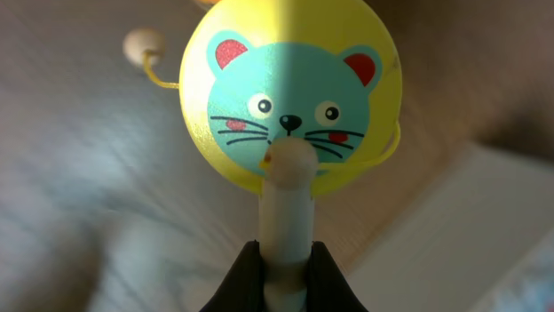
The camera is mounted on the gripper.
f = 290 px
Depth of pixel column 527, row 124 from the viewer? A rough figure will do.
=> 25 centimeters
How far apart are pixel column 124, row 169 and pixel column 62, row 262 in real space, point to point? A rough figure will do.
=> 9 centimeters
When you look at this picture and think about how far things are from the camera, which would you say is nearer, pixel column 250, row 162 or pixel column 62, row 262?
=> pixel column 250, row 162
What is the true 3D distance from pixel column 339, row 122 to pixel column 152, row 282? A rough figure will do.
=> 22 centimeters
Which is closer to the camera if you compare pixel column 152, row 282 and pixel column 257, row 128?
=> pixel column 257, row 128
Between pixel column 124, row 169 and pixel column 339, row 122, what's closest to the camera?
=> pixel column 339, row 122
